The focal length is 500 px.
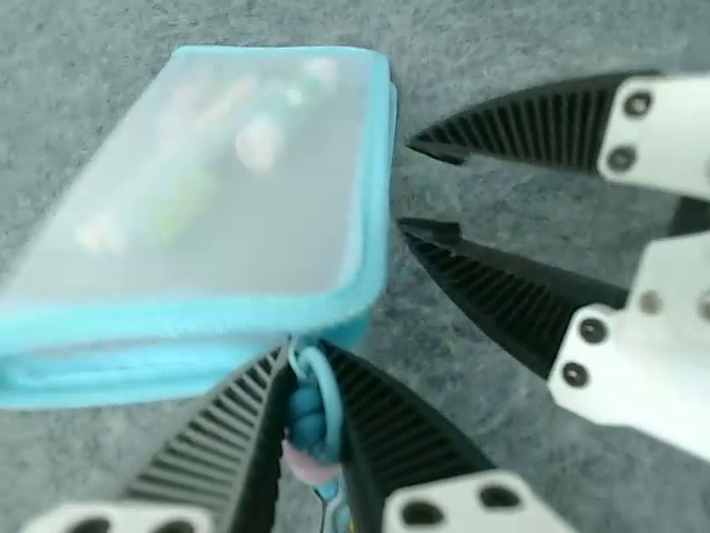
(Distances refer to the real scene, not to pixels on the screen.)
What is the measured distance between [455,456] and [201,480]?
0.042 meters

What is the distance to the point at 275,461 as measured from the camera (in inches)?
3.92

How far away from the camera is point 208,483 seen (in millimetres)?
79

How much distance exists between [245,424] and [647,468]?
0.180 m

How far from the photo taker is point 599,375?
109mm

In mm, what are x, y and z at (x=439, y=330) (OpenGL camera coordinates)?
(38, -27, -224)

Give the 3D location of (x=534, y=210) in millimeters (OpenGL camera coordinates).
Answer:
(82, 28, -231)

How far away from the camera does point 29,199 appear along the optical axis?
280 mm

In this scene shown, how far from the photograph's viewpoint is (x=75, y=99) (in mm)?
294

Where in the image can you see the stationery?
(257, 143)

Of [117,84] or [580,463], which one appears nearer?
[580,463]

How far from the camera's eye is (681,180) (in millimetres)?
111

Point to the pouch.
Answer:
[223, 222]

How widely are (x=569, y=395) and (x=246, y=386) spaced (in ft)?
0.242

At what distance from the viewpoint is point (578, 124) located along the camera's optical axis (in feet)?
0.431

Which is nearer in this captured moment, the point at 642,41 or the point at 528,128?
the point at 528,128

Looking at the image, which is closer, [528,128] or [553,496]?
[528,128]

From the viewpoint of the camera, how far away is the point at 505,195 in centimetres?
23.4

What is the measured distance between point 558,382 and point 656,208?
14.3 centimetres
